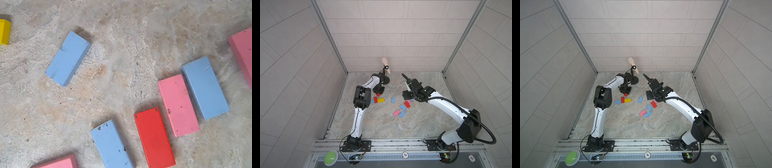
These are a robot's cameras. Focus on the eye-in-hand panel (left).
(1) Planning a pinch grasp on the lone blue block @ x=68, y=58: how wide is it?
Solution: My estimate is 3.0 centimetres.
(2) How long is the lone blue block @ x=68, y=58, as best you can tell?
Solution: I'd say 6.0 centimetres.
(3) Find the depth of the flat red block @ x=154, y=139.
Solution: That's 25.1 centimetres.
